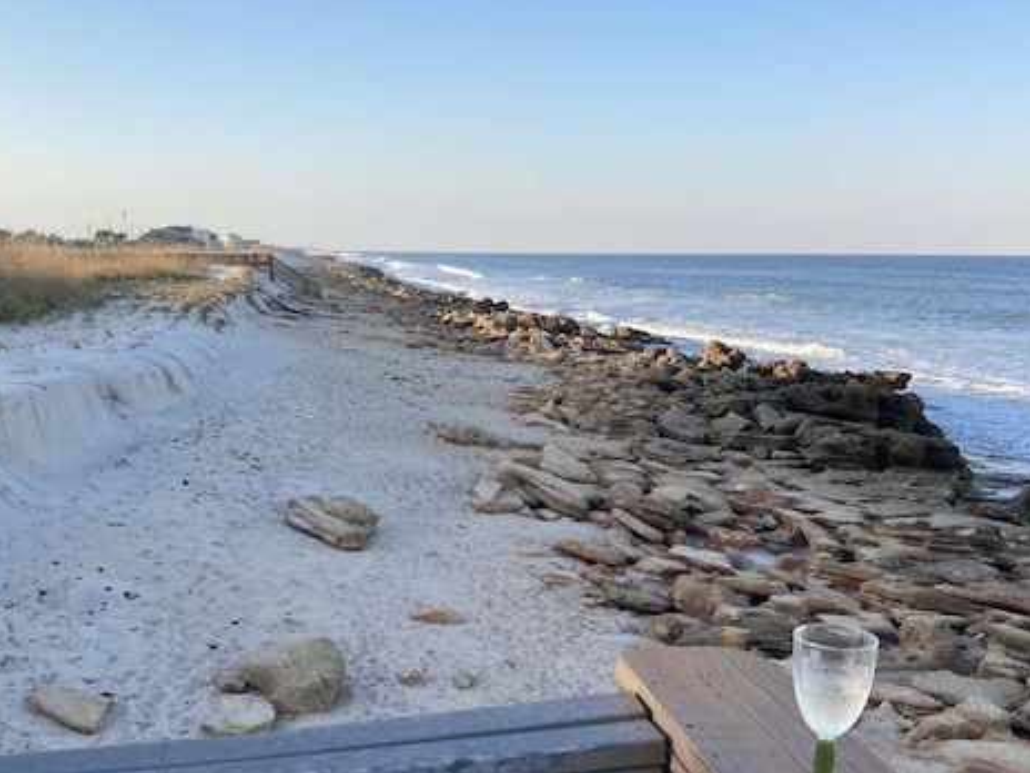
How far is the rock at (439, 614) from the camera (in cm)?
652.7
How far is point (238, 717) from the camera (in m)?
4.957
